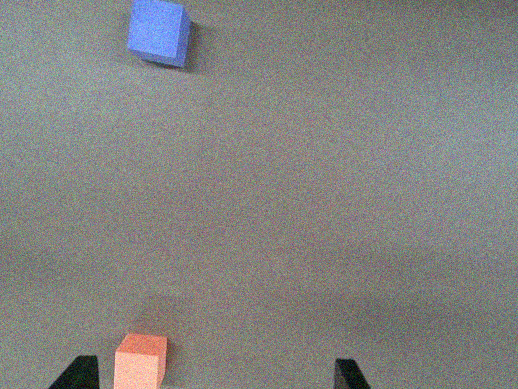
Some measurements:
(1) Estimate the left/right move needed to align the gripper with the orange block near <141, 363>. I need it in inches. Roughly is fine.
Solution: left by 5
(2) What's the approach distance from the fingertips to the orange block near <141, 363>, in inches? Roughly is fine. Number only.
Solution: 15
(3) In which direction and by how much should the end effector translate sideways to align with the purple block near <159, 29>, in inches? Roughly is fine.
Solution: left by 4
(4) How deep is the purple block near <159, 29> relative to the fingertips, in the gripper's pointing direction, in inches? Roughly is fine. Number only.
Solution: 13
